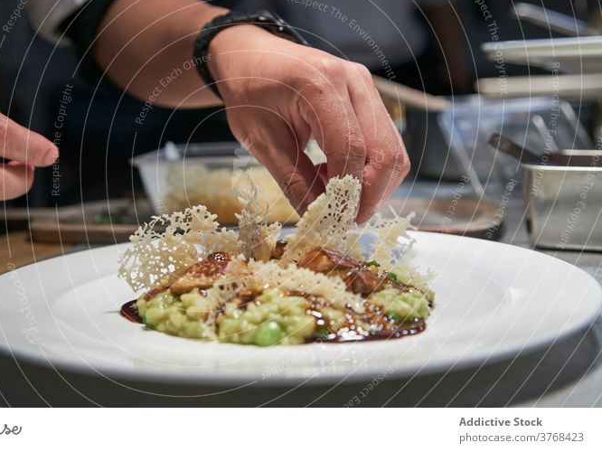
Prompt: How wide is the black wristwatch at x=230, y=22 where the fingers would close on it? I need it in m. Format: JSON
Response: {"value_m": 0.05}

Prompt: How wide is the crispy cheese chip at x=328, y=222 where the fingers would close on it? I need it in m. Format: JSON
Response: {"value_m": 0.04}

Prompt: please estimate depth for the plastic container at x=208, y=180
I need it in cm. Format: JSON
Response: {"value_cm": 72}

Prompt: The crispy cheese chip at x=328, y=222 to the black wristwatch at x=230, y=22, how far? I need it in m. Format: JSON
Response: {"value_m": 0.15}

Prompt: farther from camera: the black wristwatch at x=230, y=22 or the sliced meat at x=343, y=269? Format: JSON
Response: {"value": "black wristwatch"}

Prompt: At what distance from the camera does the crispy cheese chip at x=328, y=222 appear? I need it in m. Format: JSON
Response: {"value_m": 0.50}

